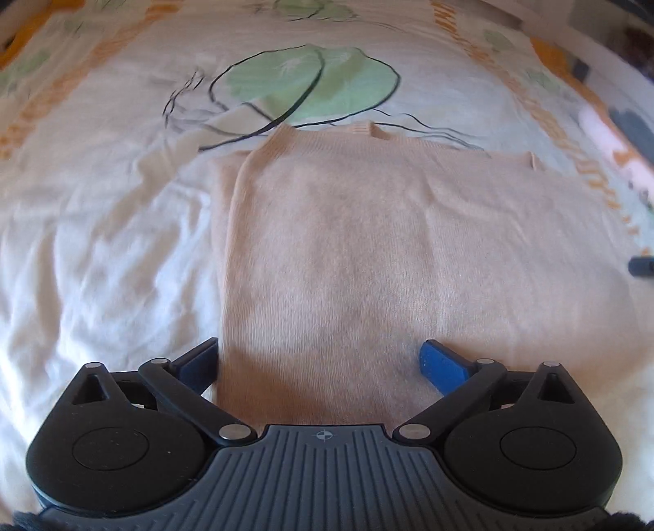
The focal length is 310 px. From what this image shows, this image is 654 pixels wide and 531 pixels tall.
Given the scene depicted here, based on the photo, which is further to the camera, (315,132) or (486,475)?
(315,132)

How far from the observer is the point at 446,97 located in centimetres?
31.9

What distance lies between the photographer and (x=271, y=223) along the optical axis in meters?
0.163

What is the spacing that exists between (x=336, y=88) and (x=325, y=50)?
0.163 m

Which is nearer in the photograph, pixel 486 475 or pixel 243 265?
pixel 486 475

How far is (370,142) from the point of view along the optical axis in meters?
0.224

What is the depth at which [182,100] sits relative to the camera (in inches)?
10.56

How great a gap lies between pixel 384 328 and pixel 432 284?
0.136 ft

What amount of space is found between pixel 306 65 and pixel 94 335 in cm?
39.1

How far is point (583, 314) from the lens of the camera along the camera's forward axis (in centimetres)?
16.2

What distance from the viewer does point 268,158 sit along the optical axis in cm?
19.2

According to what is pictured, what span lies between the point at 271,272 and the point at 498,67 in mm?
806

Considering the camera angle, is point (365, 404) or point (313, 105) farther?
point (313, 105)

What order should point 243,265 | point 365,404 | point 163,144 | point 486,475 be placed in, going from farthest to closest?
point 163,144 → point 243,265 → point 365,404 → point 486,475

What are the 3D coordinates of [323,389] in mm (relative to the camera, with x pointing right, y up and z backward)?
(-1, -50, -125)

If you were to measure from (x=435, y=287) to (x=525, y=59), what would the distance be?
3.361 feet

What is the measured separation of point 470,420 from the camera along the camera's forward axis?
6.1 centimetres

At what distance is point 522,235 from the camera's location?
19.4cm

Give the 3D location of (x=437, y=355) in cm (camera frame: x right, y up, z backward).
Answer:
(4.6, -3.3, -11.6)

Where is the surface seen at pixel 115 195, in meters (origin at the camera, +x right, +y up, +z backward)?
(-0.152, 0.057, -0.179)

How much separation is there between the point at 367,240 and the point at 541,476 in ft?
0.461

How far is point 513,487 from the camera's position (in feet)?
0.125

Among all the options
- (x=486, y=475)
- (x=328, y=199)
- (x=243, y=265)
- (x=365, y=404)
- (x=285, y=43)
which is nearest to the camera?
(x=486, y=475)
